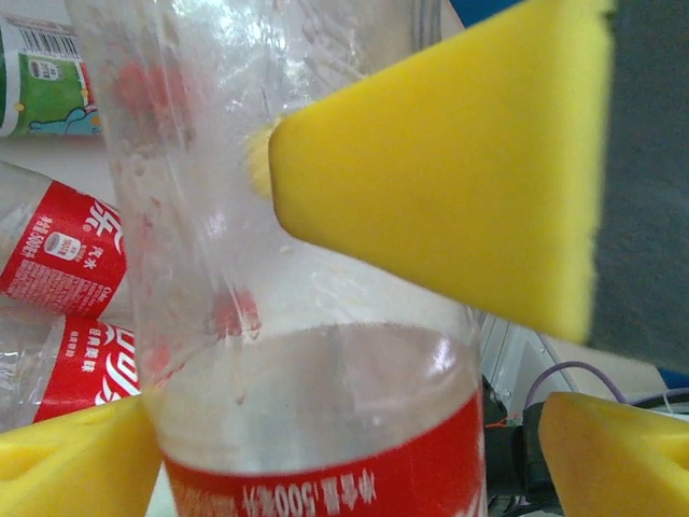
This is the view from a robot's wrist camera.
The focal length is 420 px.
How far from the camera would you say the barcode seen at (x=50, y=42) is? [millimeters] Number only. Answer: 217
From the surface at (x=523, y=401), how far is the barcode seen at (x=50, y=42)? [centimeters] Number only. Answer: 61.1
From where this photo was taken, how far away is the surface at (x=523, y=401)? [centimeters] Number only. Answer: 57.0
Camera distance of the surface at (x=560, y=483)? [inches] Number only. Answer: 3.4
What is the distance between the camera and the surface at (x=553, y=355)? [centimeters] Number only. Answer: 67.8
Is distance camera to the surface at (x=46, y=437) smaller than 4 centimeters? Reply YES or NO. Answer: NO
